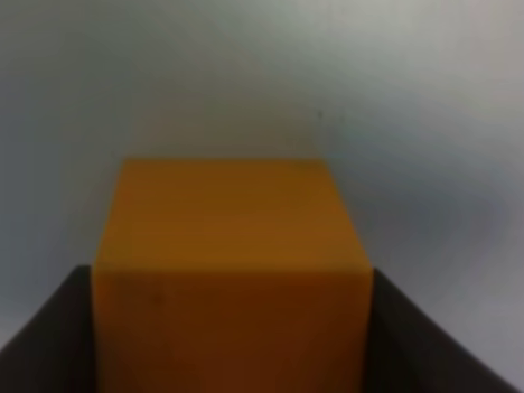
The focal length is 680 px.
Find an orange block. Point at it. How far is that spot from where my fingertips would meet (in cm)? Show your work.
Where the fingertips would meet: pixel (228, 294), depth ≈ 12.4 cm
Orange block: pixel (185, 283), depth ≈ 10.2 cm
Forward = object depth - fingertip depth = 10.2 - 12.4 = -2.2 cm
Right of the fingertips ≈ -0.7 cm
Down from the fingertips ≈ -0.7 cm
Total distance = sqrt(forward^2 + right^2 + down^2) = sqrt((-2.2)^2 + (-0.7)^2 + (-0.7)^2) = 2.4 cm
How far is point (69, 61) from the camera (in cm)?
13.5
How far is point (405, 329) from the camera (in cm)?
9.7
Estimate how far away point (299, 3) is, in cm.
13.1
